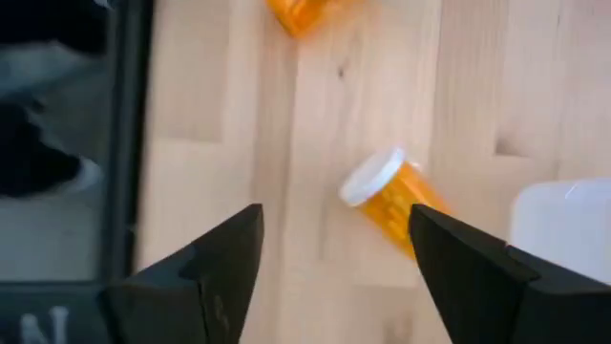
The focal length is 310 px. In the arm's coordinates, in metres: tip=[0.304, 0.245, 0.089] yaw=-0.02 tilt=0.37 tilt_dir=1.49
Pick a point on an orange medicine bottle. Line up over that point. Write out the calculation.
Orange medicine bottle: pixel (385, 185)
Going straight down, the gripper lands at: (317, 202)
Offset right in the picture ≈ 0.034 m
Offset up in the picture ≈ 0.013 m
Picture right, in the arm's axes = (cos(yaw), sin(yaw)) = (cos(-0.02), sin(-0.02)) = (1.000, -0.020)
Picture up, in the arm's axes = (-sin(yaw), cos(yaw)) = (0.020, 1.000)
Move = offset right × picture right + offset up × picture up = 0.034 × (1.000, -0.020) + 0.013 × (0.020, 1.000) = (0.034, 0.012) m
Goal = tip + move = (0.304, 0.245) + (0.034, 0.012) = (0.338, 0.257) m
Distance to move = √(0.034² + 0.012²) = 0.036 m
Lined up to begin with (within 0.02 m)? 0.036 ≥ 0.02, so no
